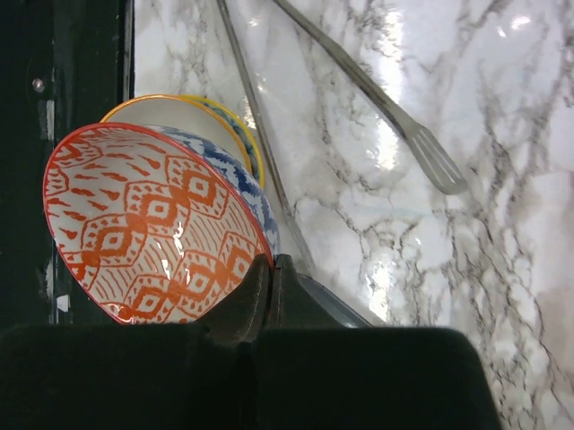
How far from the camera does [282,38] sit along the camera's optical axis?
0.939 feet

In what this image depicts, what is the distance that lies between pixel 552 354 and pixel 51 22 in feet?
1.672

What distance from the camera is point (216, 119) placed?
21.4 centimetres

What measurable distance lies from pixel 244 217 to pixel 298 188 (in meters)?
0.117

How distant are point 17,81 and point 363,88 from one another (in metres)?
0.315

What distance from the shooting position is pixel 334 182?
0.946 feet

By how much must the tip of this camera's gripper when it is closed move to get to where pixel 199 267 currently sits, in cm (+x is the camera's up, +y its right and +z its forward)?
(-0.9, -4.6, 5.4)

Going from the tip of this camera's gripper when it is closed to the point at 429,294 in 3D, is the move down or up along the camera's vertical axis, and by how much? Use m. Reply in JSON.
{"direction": "down", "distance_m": 0.043}

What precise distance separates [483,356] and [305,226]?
178 mm

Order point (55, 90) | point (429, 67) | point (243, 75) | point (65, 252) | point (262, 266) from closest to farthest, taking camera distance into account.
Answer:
1. point (262, 266)
2. point (65, 252)
3. point (429, 67)
4. point (243, 75)
5. point (55, 90)

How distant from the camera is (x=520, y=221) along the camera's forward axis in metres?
0.269

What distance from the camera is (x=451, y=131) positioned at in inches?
10.70

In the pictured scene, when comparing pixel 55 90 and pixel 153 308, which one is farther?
pixel 55 90

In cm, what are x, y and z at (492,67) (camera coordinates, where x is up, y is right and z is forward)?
(11.3, 15.4, 26.4)

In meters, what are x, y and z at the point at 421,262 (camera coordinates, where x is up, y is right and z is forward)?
(-0.037, 0.107, 0.282)

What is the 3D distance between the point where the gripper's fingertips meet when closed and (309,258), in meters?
0.149

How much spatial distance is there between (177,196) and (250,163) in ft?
0.193

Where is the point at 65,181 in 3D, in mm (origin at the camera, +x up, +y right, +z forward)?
(16, -102, 159)

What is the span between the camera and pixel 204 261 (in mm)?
203

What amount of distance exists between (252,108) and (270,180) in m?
0.062

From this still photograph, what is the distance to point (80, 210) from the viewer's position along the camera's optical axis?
6.85 inches

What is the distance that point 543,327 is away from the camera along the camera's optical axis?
0.272m

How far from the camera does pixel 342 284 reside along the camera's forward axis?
0.963ft

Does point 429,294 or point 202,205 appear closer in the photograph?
point 202,205

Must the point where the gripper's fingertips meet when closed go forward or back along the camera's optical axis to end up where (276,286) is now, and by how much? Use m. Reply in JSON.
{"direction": "back", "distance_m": 0.043}

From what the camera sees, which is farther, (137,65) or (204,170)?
(137,65)

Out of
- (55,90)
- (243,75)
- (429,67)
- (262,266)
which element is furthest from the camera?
(55,90)
